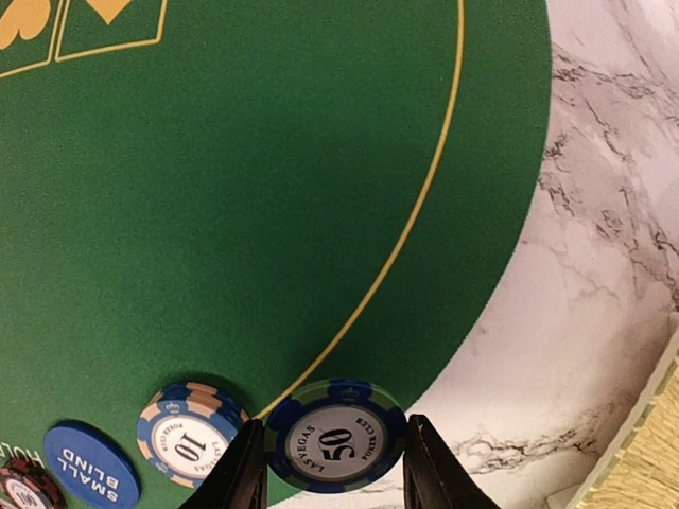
1. Report the depth value at the spot at pixel <179, 311>.
a) 16 cm
b) 11 cm
b) 11 cm
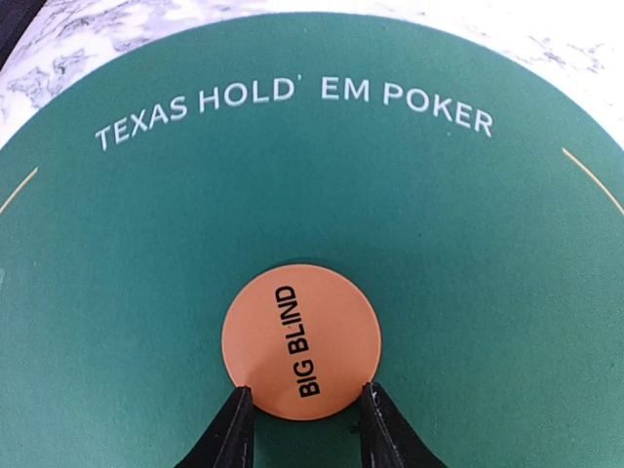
2. Report the depth value at the spot at pixel <443, 373>.
a) 5 cm
b) 10 cm
c) 3 cm
d) 2 cm
b) 10 cm
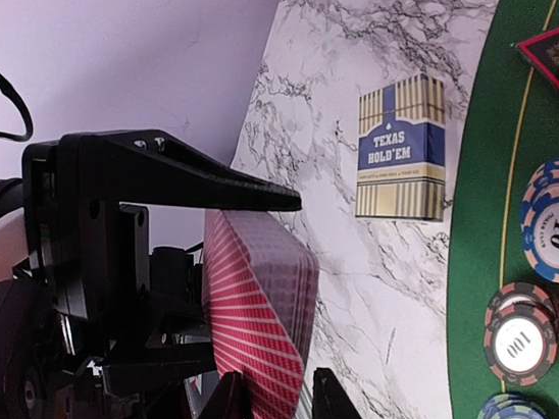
3. Report the depth value at the spot at pixel <184, 84>.
a) 52 cm
b) 106 cm
a) 52 cm
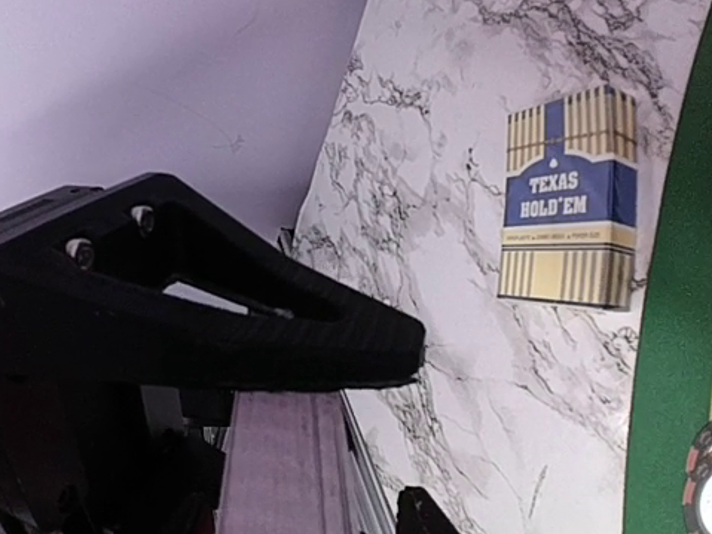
4. Report the depth value at the spot at pixel <399, 421>.
a) 11 cm
b) 34 cm
c) 6 cm
d) 19 cm
b) 34 cm
